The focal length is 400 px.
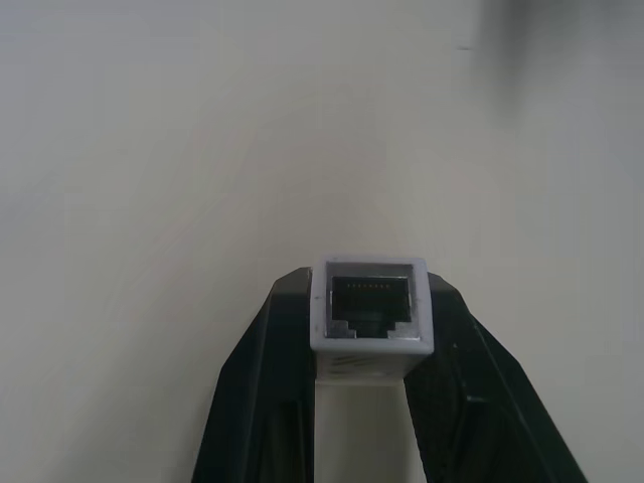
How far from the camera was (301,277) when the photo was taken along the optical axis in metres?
0.081

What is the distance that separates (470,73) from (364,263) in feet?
0.441

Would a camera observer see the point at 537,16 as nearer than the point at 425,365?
No

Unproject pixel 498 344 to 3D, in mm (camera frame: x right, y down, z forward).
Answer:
(29, 17, 66)

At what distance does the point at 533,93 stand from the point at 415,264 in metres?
0.136

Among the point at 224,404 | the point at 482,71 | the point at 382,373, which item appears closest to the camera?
the point at 224,404

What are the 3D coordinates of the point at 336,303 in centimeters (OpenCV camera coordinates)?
(0.3, 1.1, 7.1)

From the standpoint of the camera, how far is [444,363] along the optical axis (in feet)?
0.207

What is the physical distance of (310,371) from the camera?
6.2 cm

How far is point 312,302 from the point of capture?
7.1 cm

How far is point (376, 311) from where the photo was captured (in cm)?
7.0

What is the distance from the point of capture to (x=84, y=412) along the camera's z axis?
97 mm

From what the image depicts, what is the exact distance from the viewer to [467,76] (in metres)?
0.167

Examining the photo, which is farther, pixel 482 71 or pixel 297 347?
pixel 482 71

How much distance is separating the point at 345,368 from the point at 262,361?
22mm

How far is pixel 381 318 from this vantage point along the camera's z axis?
0.228 ft

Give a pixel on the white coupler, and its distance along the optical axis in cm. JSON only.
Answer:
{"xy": [368, 317], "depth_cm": 7.0}

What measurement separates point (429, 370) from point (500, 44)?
6.72 inches
